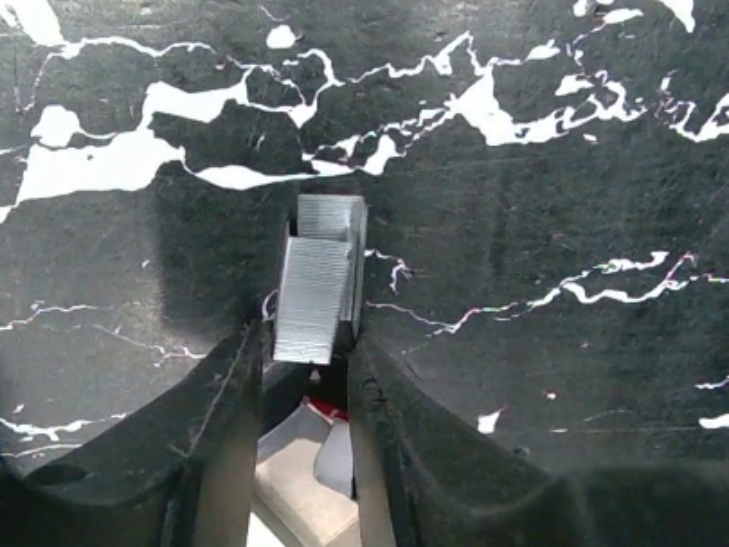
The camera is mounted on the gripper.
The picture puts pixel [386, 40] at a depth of 12.3 centimetres.
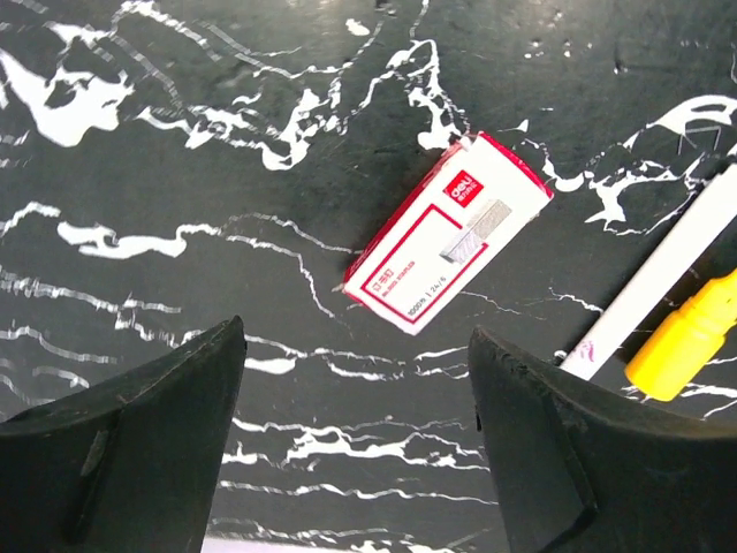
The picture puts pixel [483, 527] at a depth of 26.7 centimetres.
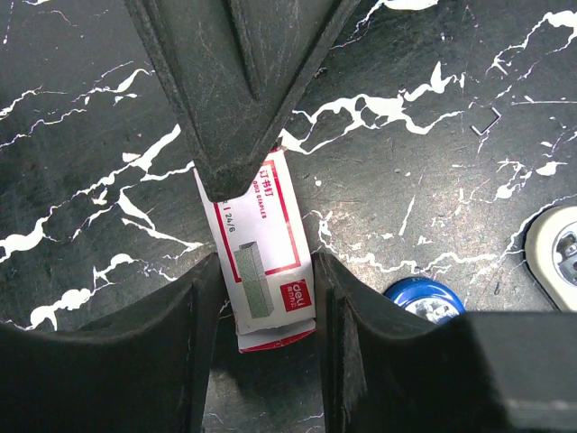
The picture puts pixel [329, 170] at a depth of 15.5 centimetres.
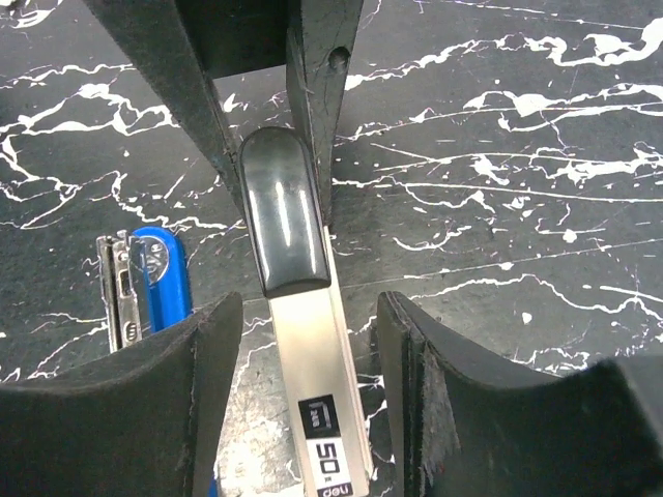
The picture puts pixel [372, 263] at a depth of 21.1 centimetres.
